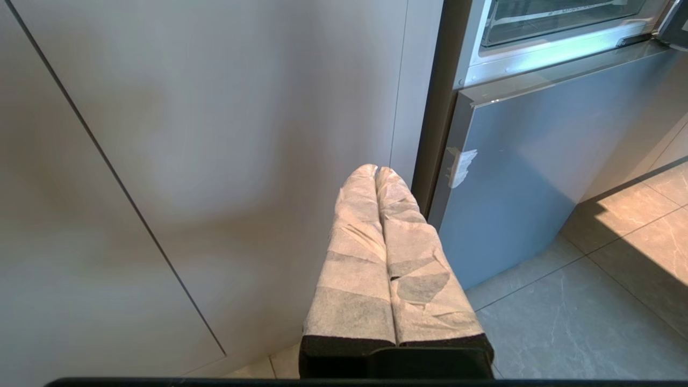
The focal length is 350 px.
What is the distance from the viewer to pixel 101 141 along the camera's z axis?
17.19 inches

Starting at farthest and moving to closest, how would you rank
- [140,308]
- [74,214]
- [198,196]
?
1. [140,308]
2. [198,196]
3. [74,214]

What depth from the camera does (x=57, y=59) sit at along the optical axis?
36.5cm

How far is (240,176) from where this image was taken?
1.879 feet

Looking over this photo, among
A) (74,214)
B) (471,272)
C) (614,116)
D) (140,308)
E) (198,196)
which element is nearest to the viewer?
(74,214)

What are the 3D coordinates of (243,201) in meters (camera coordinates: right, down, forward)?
(-0.175, 0.006, 0.609)

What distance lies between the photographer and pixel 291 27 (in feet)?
1.504

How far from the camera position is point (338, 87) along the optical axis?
551 mm

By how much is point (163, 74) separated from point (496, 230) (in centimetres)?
89.0

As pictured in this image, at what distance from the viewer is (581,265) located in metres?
1.323

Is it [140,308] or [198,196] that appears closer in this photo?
[198,196]

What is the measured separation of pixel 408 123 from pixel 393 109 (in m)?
0.058

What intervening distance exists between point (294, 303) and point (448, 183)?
0.499 metres

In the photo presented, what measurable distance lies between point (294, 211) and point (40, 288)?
41.0cm

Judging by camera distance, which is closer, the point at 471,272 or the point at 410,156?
the point at 410,156

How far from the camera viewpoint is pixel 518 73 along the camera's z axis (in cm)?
69.1

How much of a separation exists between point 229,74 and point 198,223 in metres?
0.263

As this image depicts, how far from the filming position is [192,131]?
48.7 centimetres

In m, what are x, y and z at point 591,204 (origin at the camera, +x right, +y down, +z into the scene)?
(1.100, 0.030, 1.548)

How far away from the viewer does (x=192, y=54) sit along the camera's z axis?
1.391 ft

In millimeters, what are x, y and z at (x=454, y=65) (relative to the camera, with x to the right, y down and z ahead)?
(195, -231, 613)

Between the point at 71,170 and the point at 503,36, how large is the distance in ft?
2.407

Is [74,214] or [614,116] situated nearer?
[74,214]
